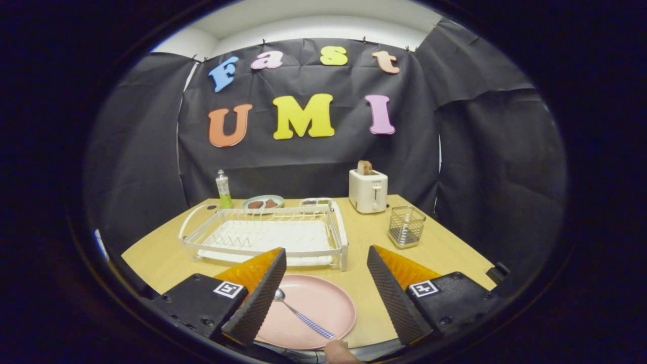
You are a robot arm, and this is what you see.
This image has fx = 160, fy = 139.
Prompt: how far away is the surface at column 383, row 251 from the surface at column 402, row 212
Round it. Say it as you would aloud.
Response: twelve inches

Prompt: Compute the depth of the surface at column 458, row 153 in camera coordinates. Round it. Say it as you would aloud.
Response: twenty-eight inches

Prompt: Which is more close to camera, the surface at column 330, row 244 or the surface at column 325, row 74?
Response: the surface at column 330, row 244

